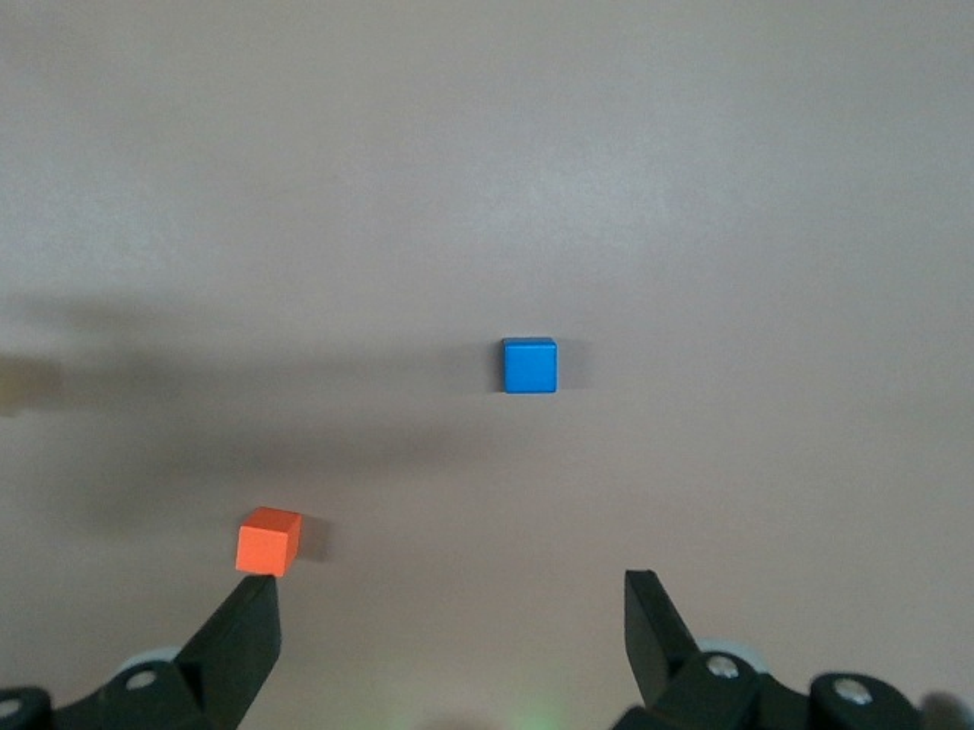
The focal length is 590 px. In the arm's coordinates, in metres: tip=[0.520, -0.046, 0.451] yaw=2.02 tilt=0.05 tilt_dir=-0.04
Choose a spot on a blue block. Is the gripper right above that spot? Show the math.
Blue block: pixel (528, 356)
Where the gripper would land: (486, 355)
Gap right in the picture ≈ 0.041 m
Gap up in the picture ≈ 0.005 m
Picture right, in the arm's axes = (cos(yaw), sin(yaw)) = (cos(2.02), sin(2.02)) = (-0.434, 0.901)
Picture up, in the arm's axes = (-sin(yaw), cos(yaw)) = (-0.901, -0.434)
Move = gap right * picture right + gap up * picture up = 0.041 * (-0.434, 0.901) + 0.005 * (-0.901, -0.434) = (-0.022, 0.035) m
New position = tip + move = (0.520, -0.046) + (-0.022, 0.035) = (0.498, -0.011) m
Length of the move = sqrt((-0.022)^2 + 0.035^2) = 0.041 m
Lined up (within 0.02 m)? 0.041 >= 0.02, so no
